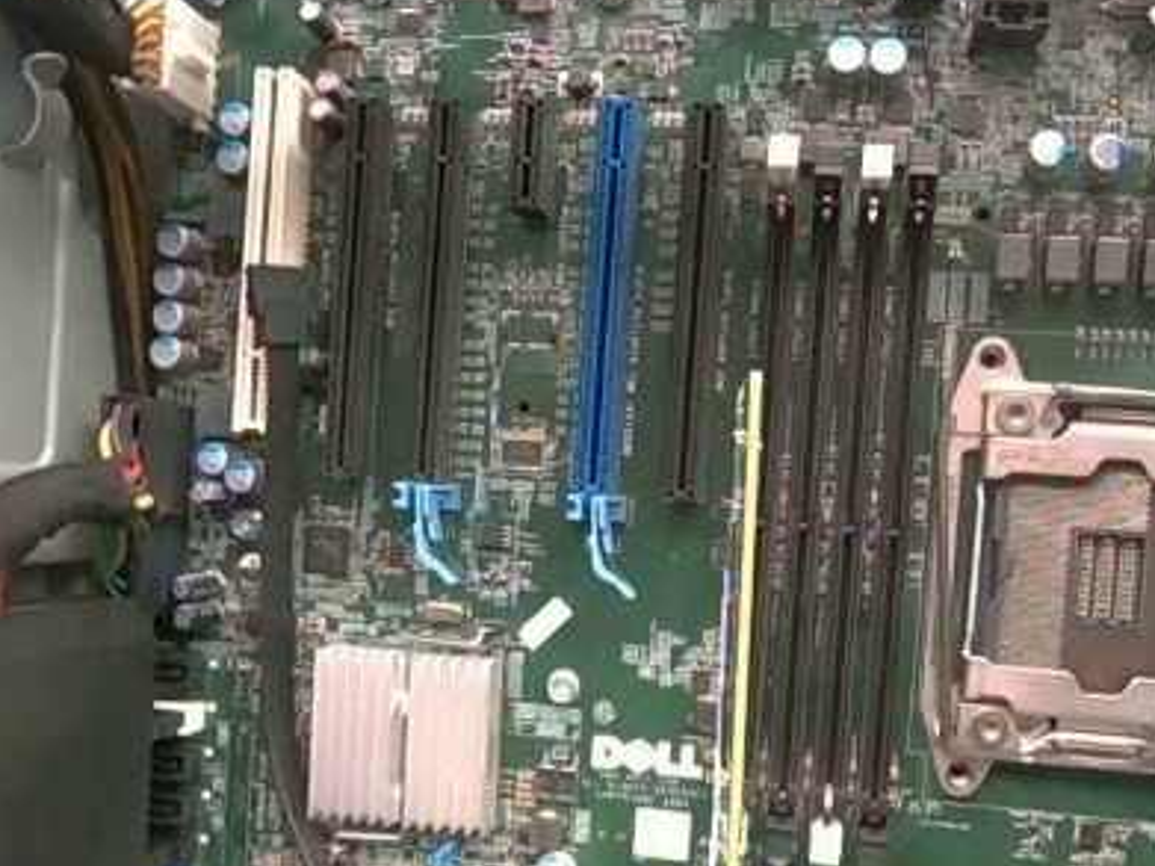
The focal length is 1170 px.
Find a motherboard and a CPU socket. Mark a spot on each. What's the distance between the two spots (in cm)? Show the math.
Motherboard: at (849, 477), depth ≈ 26.5 cm
CPU socket: at (1112, 524), depth ≈ 25.6 cm
Difference across the image ≈ 5.8 cm
Depth difference = 26.5 − 25.6 = 0.9 cm
Straight-line distance = √(difference across the image² + depth difference²) = √(5.8² + 0.9²) = 5.9 cm
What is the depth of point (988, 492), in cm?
26.0
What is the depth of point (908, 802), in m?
0.267
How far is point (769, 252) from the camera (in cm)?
26.6
